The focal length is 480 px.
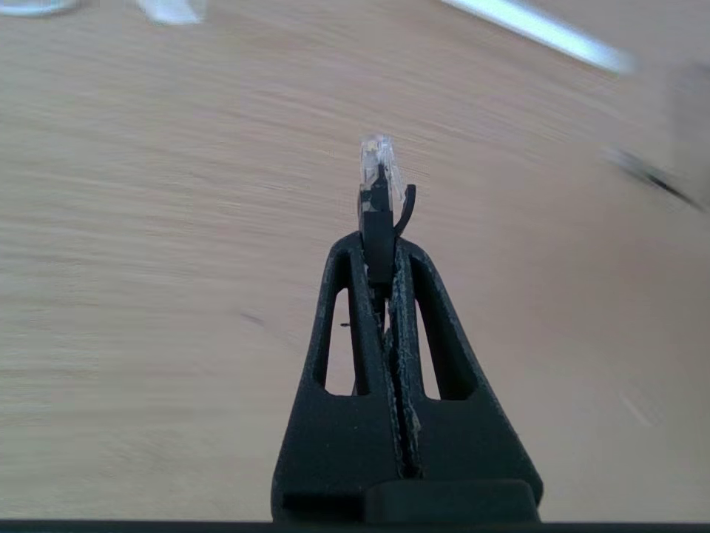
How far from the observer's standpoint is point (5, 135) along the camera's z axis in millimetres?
177

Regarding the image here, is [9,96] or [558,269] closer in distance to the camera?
[9,96]

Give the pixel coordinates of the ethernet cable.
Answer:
(379, 221)

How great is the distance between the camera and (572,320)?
0.31 m

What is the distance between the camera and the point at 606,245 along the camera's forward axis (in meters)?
0.32

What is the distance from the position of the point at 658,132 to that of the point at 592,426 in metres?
0.21

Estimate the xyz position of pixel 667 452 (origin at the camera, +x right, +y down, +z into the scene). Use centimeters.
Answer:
(21.7, 13.0, 34.2)

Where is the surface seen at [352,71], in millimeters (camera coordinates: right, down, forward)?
(-2, -98, 244)

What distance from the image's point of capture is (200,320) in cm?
20.5

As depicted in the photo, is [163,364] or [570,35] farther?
[570,35]

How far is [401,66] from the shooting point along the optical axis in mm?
258

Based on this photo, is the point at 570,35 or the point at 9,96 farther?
the point at 570,35

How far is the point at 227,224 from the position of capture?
212 mm

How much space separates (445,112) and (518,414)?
0.18m

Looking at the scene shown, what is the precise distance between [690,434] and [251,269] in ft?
1.12

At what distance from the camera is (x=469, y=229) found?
0.27m

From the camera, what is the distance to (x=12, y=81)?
180 millimetres

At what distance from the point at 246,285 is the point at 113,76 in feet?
0.34
